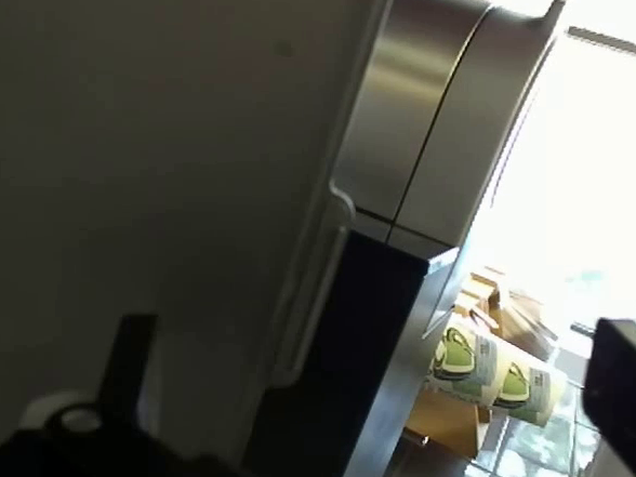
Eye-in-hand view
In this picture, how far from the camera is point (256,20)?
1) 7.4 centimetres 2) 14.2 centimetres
2)
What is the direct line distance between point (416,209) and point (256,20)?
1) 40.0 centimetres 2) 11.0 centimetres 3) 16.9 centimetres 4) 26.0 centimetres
4)
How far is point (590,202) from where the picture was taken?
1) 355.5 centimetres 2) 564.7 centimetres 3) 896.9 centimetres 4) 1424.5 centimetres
1)
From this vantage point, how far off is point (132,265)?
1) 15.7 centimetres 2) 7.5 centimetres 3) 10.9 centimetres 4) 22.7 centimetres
1)
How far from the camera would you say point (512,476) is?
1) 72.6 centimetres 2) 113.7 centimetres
2)
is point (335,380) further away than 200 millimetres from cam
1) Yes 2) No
1)
